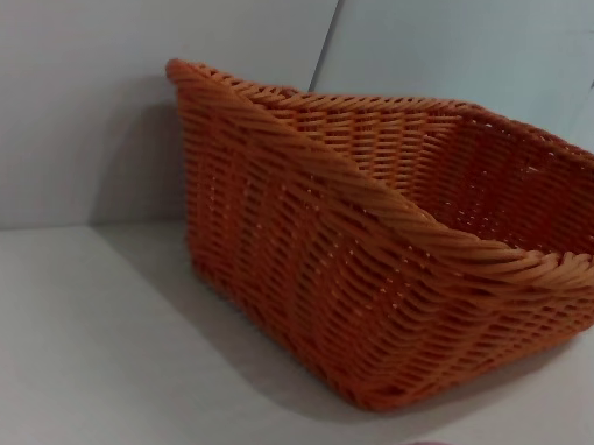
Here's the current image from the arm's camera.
pixel (459, 412) depth (from camera) (centimetres) ... 31
less depth (pixel (9, 419) vs pixel (82, 232)) ... pixel (9, 419)
pixel (164, 410) depth from viewpoint (centimetres) ... 25
